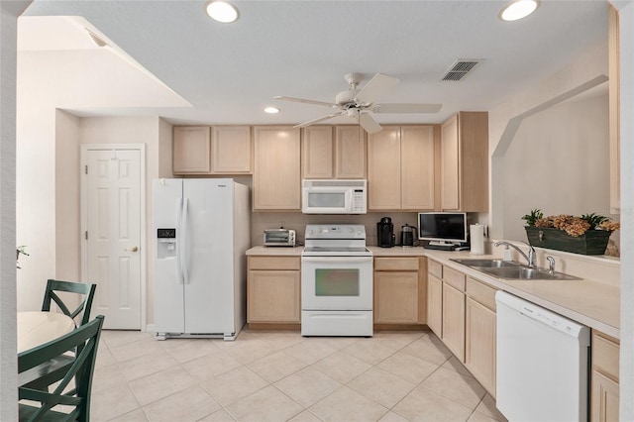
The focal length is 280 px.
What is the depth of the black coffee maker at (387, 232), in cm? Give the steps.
Endpoints: (384, 216), (386, 247)
Physical size ≈ 39.3 cm
Apparent size = sqrt((386 - 384)^2 + (247 - 216)^2) = 31 px
Distance = focal length * physical size / apparent size = 280 * 39.3 / 31 = 355.0 cm
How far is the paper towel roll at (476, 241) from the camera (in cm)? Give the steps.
Endpoints: (476, 223), (478, 255)
Physical size ≈ 33.0 cm
Apparent size = sqrt((478 - 476)^2 + (255 - 223)^2) = 32 px
Distance = focal length * physical size / apparent size = 280 * 33.0 / 32 = 288.8 cm
